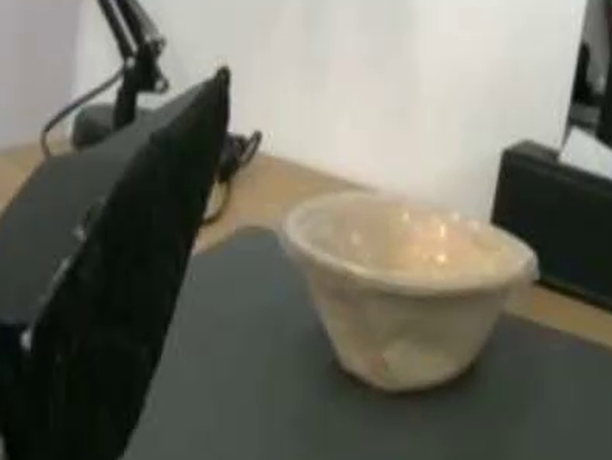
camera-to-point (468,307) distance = 46.6 cm.
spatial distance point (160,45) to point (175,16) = 20.1 cm.
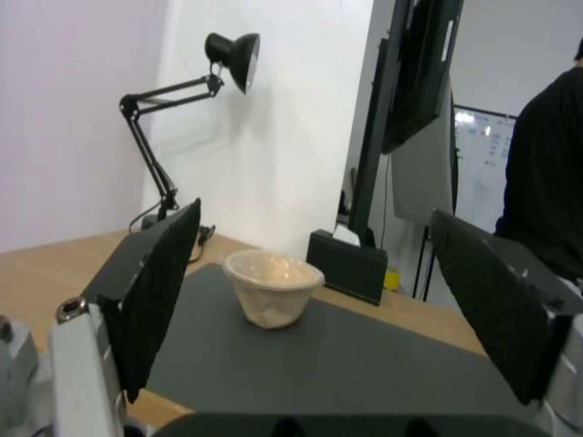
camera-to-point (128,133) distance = 97.3 cm.
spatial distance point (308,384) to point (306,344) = 8.7 cm.
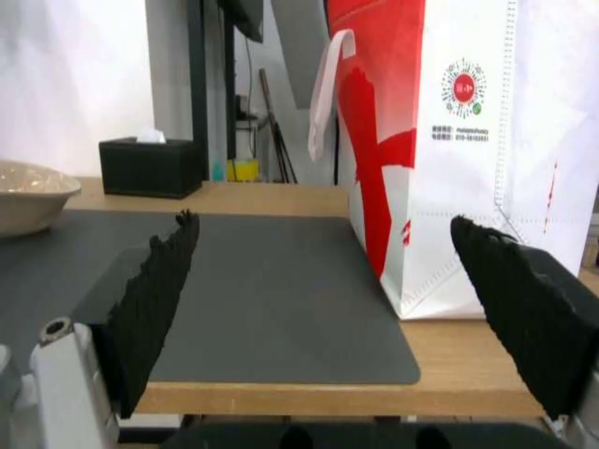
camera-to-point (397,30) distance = 32.2 cm.
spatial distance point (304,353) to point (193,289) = 17.2 cm.
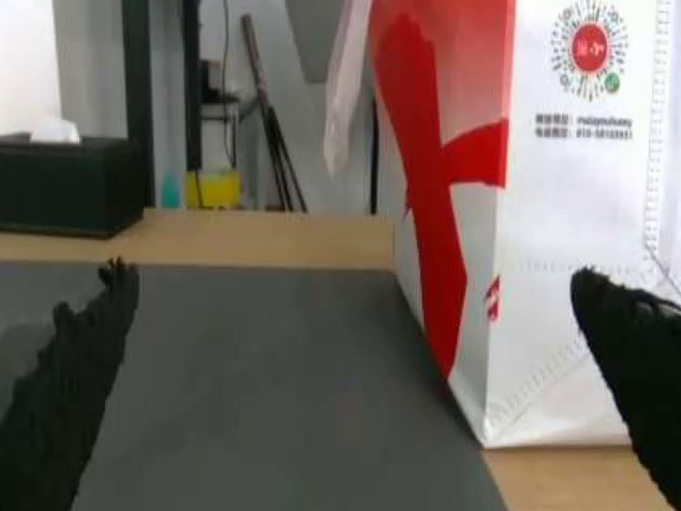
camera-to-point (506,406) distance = 35.4 cm.
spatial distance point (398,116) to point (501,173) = 9.8 cm.
